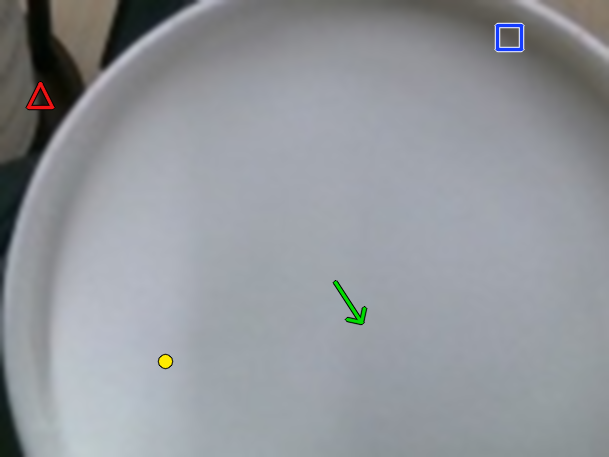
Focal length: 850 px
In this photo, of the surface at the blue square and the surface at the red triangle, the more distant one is the surface at the red triangle.
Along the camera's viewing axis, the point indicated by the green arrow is 8 cm out.
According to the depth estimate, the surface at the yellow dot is 8 cm from the camera.
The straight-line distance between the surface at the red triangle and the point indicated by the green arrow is 19 cm.
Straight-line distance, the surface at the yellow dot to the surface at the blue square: 4 cm.
